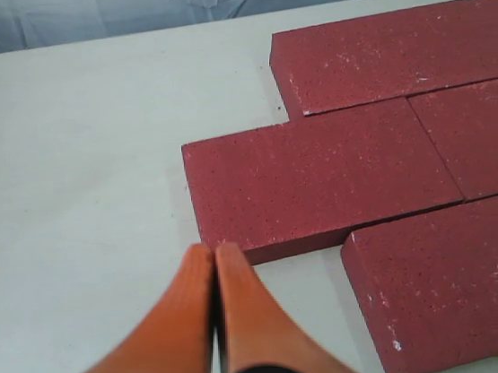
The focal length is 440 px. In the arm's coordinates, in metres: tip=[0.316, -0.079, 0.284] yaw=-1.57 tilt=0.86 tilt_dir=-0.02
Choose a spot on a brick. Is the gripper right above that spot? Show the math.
Brick: at (283, 190)
Spot straight below the gripper: (202, 365)
Error right in the image: about 0.073 m
Error up in the image: about 0.142 m
Image right, in the arm's axes = (cos(yaw), sin(yaw)) = (cos(-1.57), sin(-1.57)) = (0.001, -1.000)
Image up, in the arm's axes = (-sin(yaw), cos(yaw)) = (1.000, 0.001)
Move = error right * image right + error up * image up = 0.073 * (0.001, -1.000) + 0.142 * (1.000, 0.001) = (0.142, -0.073) m
Target = tip + move = (0.316, -0.079) + (0.142, -0.073) = (0.458, -0.152) m
Length of the move = sqrt(0.142^2 + (-0.073)^2) = 0.160 m
Lined up (within 0.02 m)? 0.160 >= 0.02, so no
